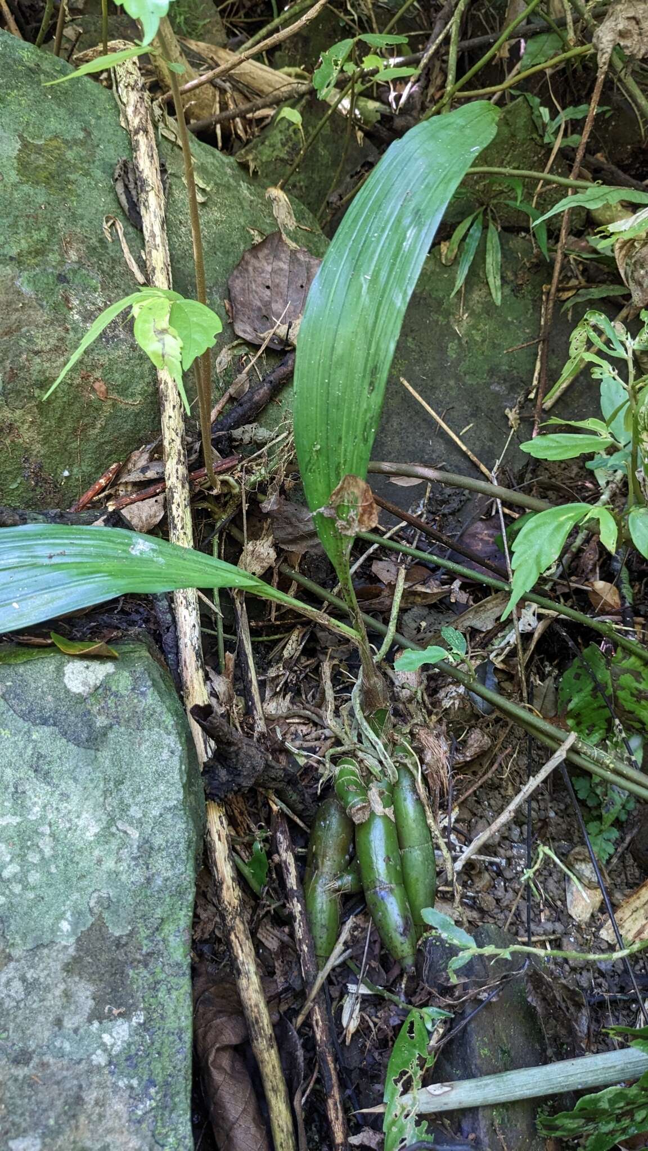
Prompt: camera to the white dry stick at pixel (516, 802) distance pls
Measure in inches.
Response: It's roughly 23.3in from the lens.

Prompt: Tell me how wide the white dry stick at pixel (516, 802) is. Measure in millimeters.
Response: Best guess: 6mm.

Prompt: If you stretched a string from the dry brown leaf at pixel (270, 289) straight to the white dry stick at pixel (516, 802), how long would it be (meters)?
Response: Estimated: 0.467m.

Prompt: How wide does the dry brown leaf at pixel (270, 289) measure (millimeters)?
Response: The dry brown leaf at pixel (270, 289): about 66mm.

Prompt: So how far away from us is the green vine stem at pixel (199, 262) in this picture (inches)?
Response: About 21.5in from the camera.

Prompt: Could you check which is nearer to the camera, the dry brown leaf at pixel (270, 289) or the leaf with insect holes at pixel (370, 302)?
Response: Going with the leaf with insect holes.

